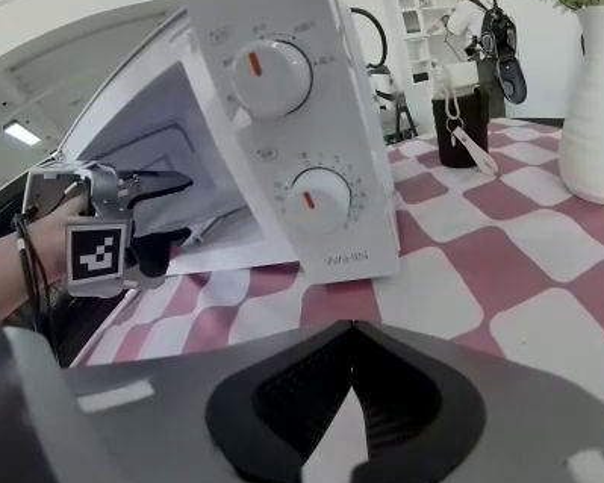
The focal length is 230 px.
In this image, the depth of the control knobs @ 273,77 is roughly 9 centimeters.
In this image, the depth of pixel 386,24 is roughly 173 centimeters.
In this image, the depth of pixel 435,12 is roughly 138 centimeters.
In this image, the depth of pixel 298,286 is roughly 23 centimeters.
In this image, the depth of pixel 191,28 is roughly 12 centimeters.
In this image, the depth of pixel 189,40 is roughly 13 centimeters.
